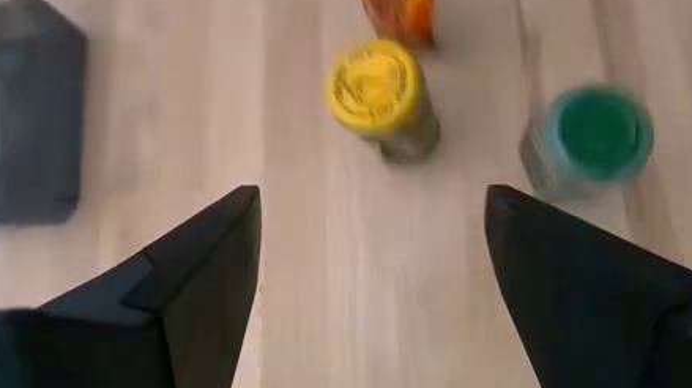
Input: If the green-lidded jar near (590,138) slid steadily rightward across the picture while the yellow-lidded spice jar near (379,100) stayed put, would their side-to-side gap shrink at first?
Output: no
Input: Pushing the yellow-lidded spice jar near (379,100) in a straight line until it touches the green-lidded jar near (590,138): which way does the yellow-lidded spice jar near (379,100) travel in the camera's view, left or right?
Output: right
